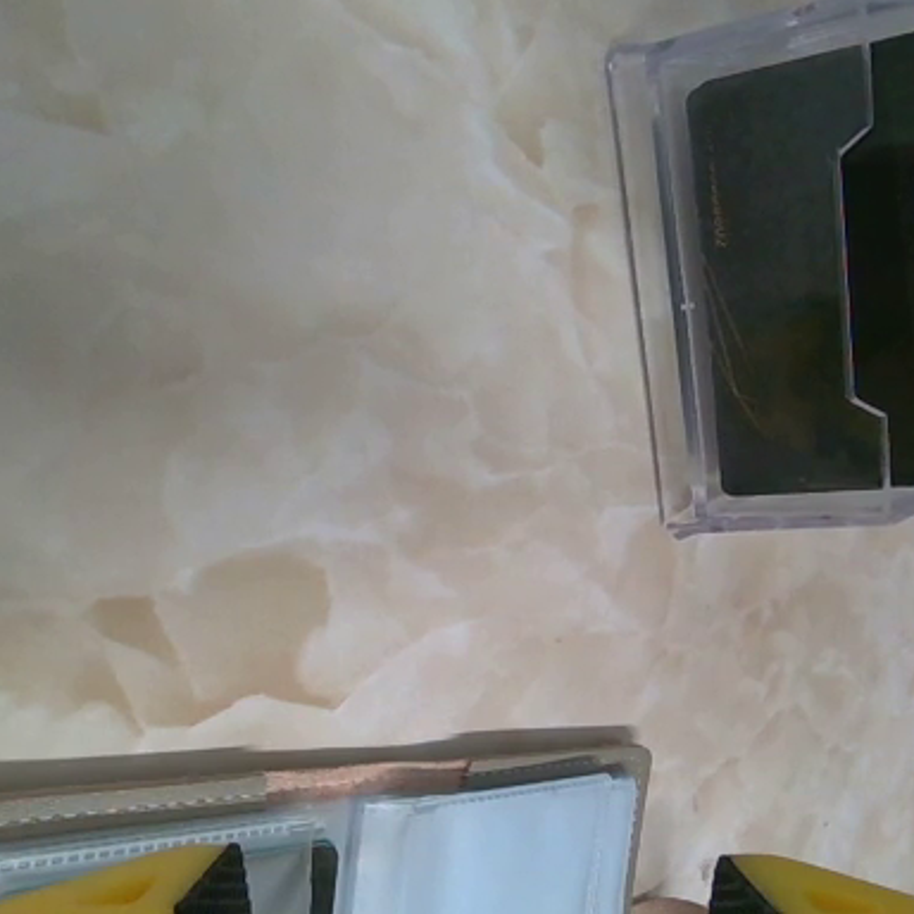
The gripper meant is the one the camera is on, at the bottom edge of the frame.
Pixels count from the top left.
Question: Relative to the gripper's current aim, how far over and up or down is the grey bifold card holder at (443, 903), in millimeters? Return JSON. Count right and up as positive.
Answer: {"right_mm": -6, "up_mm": -60}

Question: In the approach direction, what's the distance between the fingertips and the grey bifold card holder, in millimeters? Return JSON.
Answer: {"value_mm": 56}

